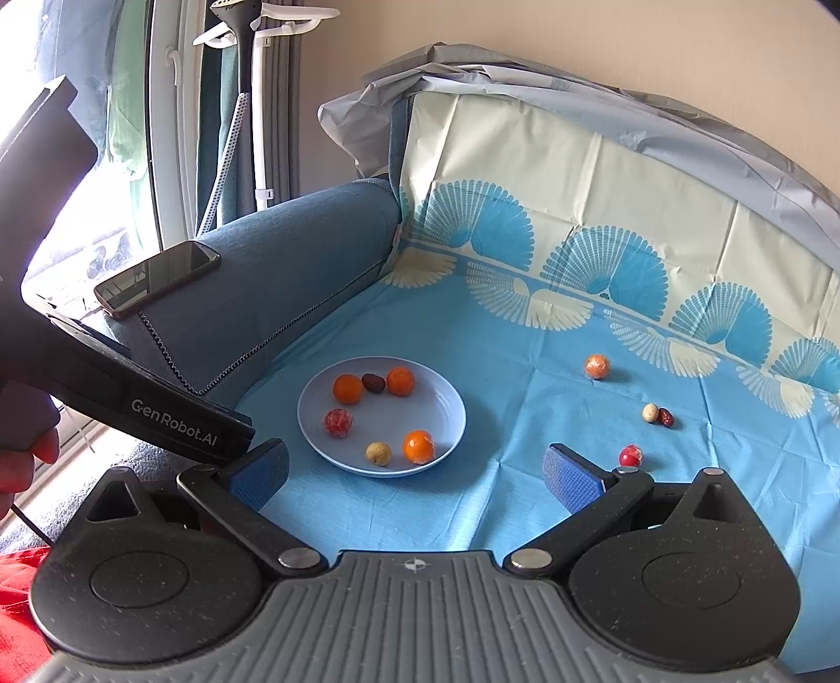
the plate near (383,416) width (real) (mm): 198
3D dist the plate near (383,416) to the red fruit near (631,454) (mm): 317
